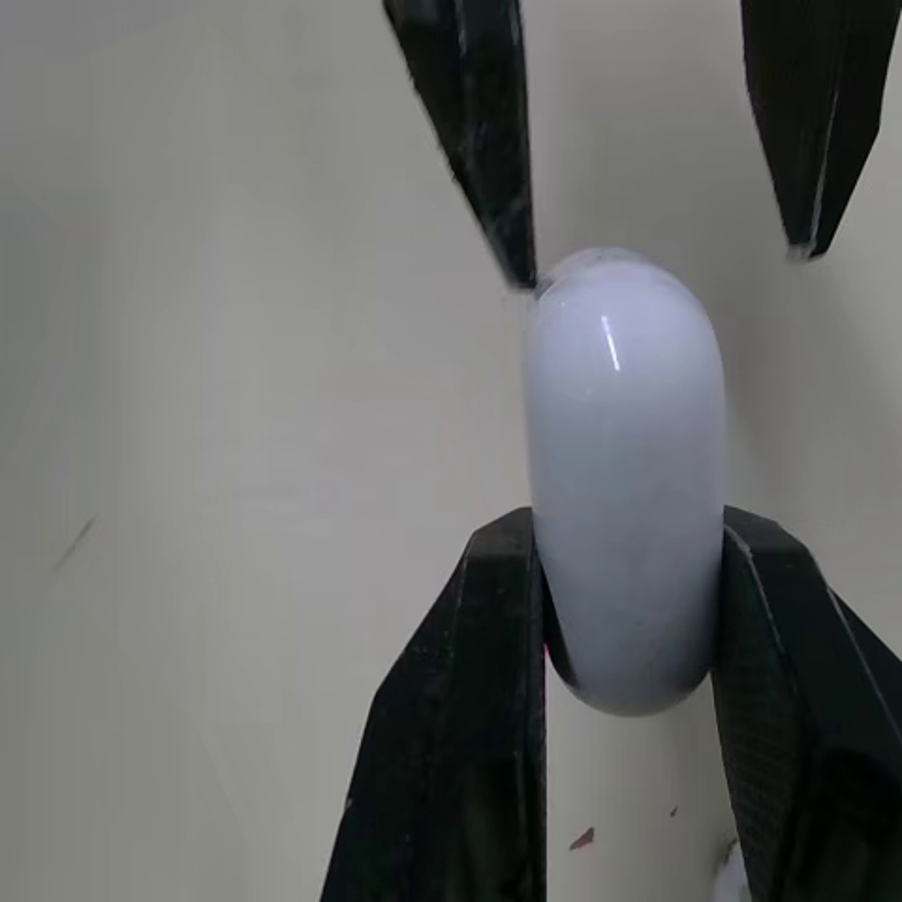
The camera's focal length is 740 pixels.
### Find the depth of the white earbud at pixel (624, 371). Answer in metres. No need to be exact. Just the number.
0.07

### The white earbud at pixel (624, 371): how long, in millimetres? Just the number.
50

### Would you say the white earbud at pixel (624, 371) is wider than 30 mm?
Nope.

